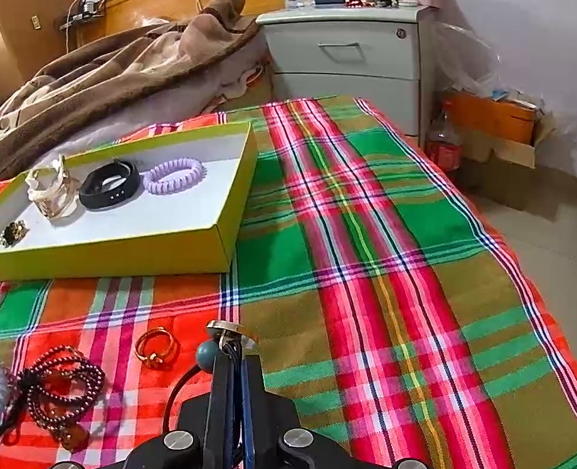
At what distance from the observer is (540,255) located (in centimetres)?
86.8

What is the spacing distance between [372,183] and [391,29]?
2.096ft

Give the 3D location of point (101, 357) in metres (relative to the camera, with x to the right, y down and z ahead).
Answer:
(-0.100, 0.065, 0.170)

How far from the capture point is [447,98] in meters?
0.933

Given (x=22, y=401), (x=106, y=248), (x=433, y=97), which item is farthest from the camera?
(x=433, y=97)

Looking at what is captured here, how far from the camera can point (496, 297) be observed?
172 millimetres

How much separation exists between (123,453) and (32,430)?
58 mm

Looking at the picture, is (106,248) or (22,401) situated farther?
(106,248)

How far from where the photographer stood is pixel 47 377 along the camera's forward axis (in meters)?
0.156

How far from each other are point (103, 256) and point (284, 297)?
113 millimetres

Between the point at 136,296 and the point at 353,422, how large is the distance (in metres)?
0.143

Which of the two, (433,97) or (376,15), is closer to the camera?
(376,15)

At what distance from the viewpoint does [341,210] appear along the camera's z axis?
0.241 m

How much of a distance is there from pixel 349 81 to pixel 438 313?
2.571 feet

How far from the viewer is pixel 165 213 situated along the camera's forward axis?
0.264 m

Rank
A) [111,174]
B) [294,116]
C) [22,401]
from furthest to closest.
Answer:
[294,116], [111,174], [22,401]

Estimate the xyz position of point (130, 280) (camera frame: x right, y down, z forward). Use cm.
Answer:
(-9.9, 2.8, 21.5)

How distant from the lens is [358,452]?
0.407 feet

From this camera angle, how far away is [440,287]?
184 mm

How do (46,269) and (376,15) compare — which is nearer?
(46,269)

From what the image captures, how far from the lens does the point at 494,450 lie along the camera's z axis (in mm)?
114

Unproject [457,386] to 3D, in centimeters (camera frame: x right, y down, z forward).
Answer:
(7.8, 6.4, 14.0)

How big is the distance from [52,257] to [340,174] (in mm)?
215
